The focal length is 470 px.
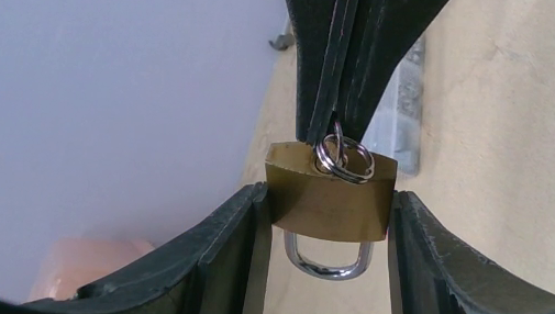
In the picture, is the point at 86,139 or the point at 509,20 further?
the point at 86,139

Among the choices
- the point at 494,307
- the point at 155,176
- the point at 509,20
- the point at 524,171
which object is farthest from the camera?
the point at 155,176

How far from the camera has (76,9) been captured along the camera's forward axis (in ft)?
2.079

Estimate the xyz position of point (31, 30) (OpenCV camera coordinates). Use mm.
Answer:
(-297, -157, 619)

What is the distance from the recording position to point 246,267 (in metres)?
0.108

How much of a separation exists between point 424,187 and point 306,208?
0.826 feet

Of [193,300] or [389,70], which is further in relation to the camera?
[389,70]

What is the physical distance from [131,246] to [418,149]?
1.330 feet

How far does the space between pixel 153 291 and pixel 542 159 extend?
0.272 metres

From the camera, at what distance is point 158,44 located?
2.228 feet

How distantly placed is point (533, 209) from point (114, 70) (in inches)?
21.92

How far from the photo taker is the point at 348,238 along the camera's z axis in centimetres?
14.0

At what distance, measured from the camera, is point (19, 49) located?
0.616 meters

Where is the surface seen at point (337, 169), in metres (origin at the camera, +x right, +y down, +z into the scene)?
(0.016, 0.003, 0.127)

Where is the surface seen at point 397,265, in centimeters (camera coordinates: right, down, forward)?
(2.7, 2.4, 10.6)

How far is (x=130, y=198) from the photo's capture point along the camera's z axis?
2.260ft

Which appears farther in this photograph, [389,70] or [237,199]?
[237,199]

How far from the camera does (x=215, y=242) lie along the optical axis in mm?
99

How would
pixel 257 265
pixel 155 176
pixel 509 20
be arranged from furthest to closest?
pixel 155 176, pixel 509 20, pixel 257 265

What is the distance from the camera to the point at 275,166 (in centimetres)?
13.8

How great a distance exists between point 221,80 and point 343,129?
2.028 feet

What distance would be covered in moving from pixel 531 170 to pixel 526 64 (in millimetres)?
78

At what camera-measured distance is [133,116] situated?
678mm
